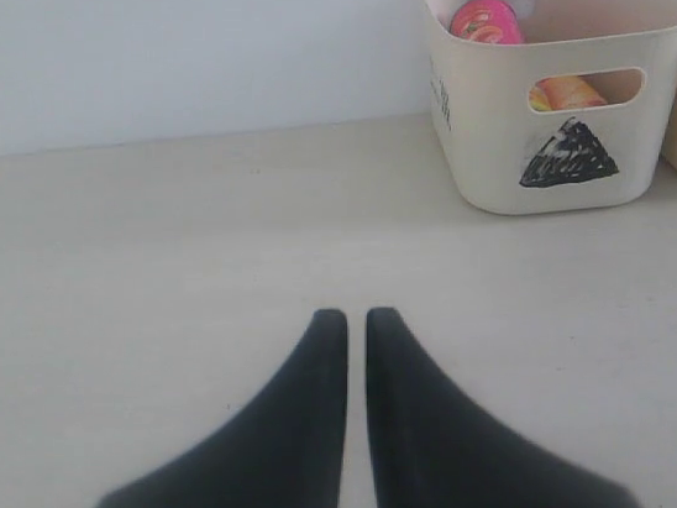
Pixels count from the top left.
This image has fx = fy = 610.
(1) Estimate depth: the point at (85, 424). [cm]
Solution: 35.2 cm.
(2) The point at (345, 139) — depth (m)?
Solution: 0.622 m.
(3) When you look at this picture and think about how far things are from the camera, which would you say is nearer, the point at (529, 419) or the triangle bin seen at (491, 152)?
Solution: The point at (529, 419).
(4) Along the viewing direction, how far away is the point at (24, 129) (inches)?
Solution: 25.8 in.
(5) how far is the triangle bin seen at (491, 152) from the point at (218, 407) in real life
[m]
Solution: 0.264 m.
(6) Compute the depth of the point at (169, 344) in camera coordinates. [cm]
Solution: 39.7 cm.
